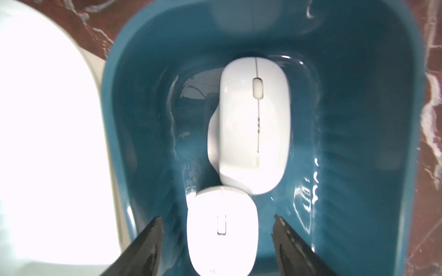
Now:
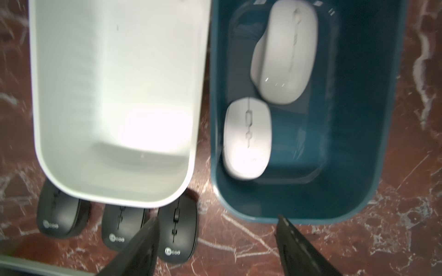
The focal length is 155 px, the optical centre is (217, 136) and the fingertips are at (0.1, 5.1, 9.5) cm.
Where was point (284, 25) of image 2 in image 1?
[242, 104]
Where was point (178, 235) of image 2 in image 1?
out of view
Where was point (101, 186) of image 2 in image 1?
out of view
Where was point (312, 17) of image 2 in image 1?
[281, 79]
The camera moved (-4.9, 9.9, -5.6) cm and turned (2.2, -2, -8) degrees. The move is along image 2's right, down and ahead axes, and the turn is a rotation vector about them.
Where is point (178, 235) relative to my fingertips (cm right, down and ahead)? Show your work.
Same point in image 1: out of view, so can't triangulate
Depth by eye ≈ 20.9 cm
Right of the camera ≈ -5.3 cm
Down from the camera ≈ 12.5 cm
From the fingertips = (right, down, depth) − fingertips = (-5.3, 12.5, 20.9) − (0.1, 5.1, 9.5) = (-5.4, 7.4, 11.4) cm
Would closing now pinch that exact spot? no
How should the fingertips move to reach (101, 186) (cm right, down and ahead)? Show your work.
Same point in image 1: out of view, so can't triangulate
Depth by eye ≈ 17.9 cm
Right of the camera ≈ -13.4 cm
Down from the camera ≈ 5.4 cm
From the fingertips = (right, down, depth) − fingertips = (-13.4, 5.4, 17.9) − (0.1, 5.1, 9.5) = (-13.5, 0.3, 8.4) cm
Would closing now pinch that exact spot? no
